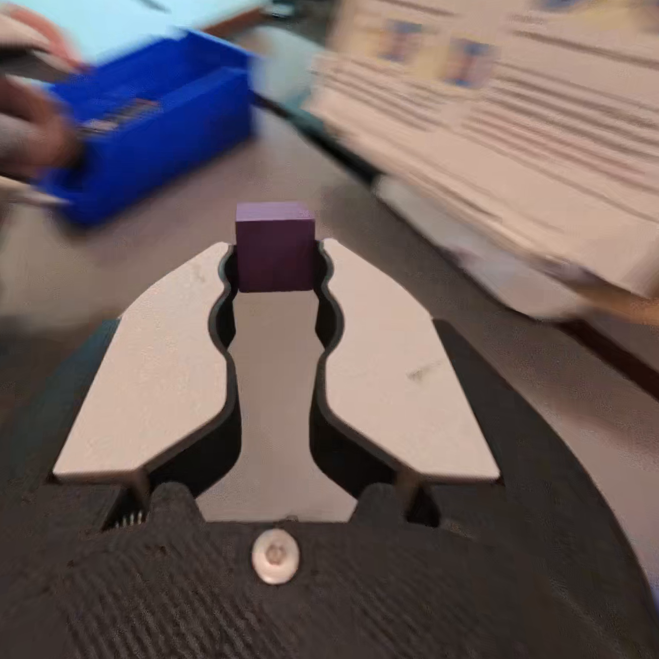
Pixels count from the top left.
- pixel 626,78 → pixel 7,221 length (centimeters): 62.3
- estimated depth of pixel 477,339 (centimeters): 35.1
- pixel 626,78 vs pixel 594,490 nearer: pixel 594,490
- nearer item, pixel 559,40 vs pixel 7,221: pixel 559,40
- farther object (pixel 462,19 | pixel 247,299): pixel 247,299
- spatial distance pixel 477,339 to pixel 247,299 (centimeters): 20.1
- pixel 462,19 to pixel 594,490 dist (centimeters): 30.2
